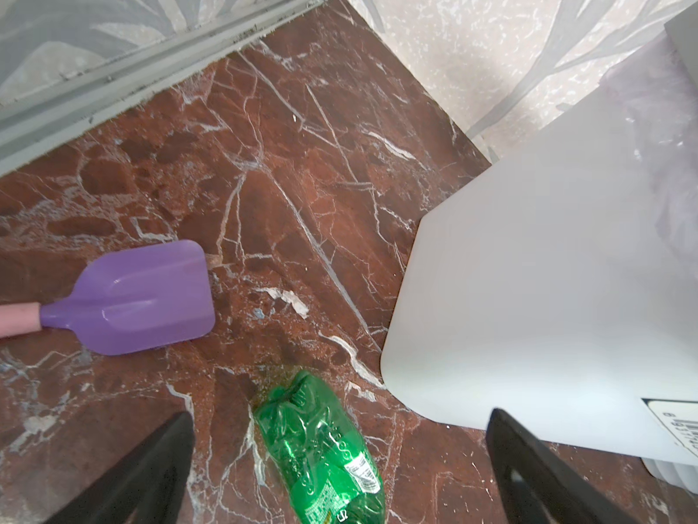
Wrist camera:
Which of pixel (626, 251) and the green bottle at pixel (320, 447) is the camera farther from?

the green bottle at pixel (320, 447)

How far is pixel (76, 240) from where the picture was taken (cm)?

20.9 centimeters

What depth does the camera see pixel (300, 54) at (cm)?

40.0 centimeters

